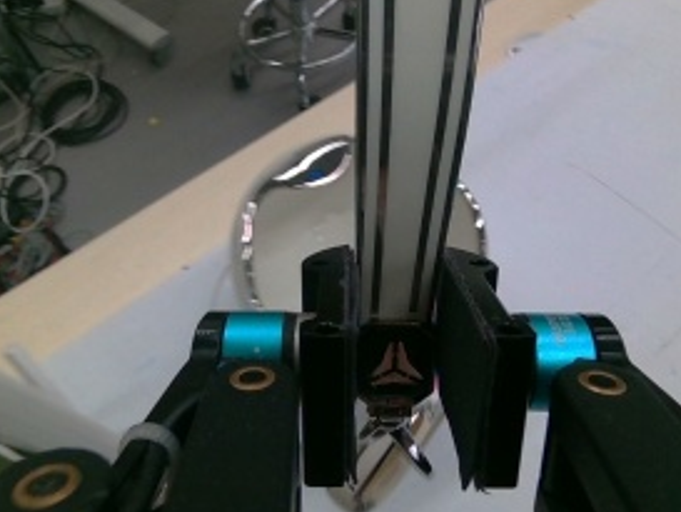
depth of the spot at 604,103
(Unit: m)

0.437

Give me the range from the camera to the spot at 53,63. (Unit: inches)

62.0

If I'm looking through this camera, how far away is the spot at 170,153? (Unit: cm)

135.5

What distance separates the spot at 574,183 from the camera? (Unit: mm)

397

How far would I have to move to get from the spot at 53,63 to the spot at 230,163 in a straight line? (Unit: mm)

1429

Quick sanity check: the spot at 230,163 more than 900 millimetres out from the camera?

no

